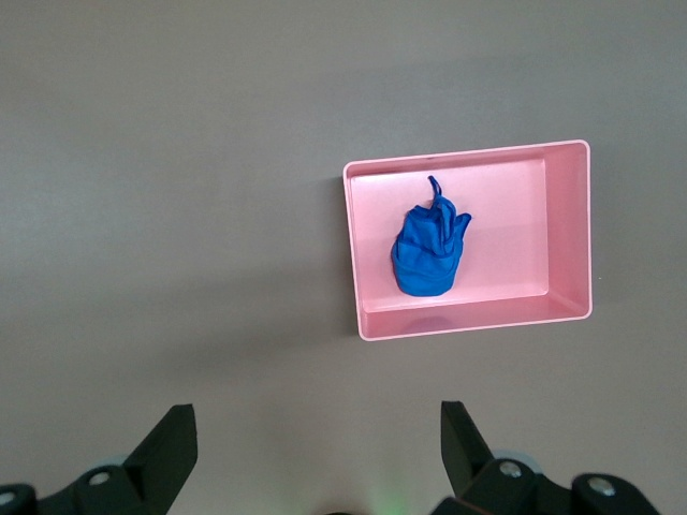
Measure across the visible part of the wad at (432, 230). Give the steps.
True size ≈ 15.7 cm
Endpoints: (414, 295), (443, 195)
Apparent size = √((443 − 414)² + (295 − 195)²) = 104 px
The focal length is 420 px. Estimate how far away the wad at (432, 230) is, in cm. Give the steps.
Distance = focal length × true size ÷ apparent size = 420 × 15.7 ÷ 104 = 63.4 cm
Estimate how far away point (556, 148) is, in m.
0.56
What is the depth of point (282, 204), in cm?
63.3
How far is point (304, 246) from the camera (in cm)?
64.3
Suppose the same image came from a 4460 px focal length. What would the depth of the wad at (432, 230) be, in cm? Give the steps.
Distance = focal length × true size ÷ apparent size = 4460 × 15.7 ÷ 104 = 673.3 cm
